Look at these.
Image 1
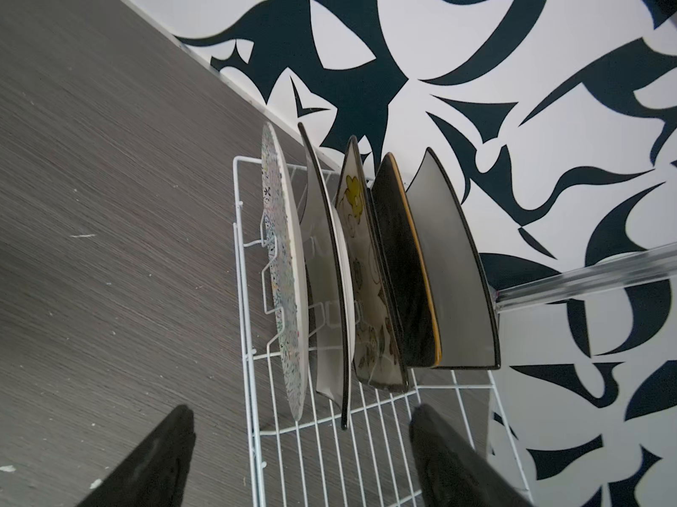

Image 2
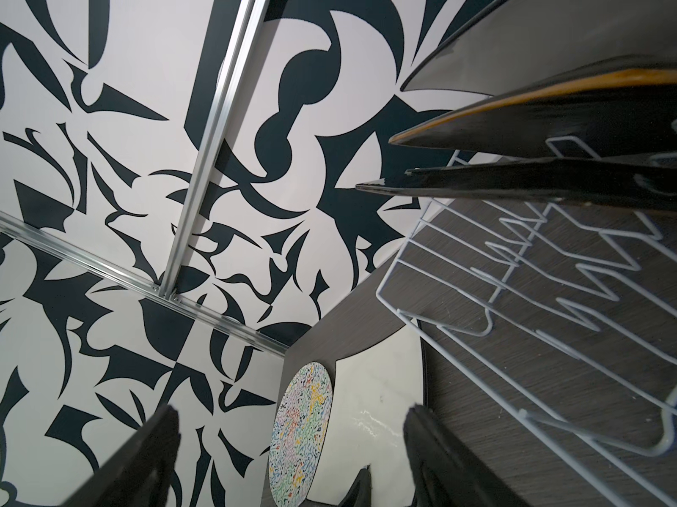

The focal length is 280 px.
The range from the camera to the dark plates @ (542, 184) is 11.6 centimetres.
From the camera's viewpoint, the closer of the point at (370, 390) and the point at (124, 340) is the point at (370, 390).
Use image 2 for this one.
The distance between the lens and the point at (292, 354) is 81.1 centimetres.
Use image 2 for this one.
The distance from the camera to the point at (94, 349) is 59.6 centimetres.
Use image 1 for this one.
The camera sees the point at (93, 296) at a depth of 28.5 centimetres.
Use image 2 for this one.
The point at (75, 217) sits 60.4 centimetres from the camera.
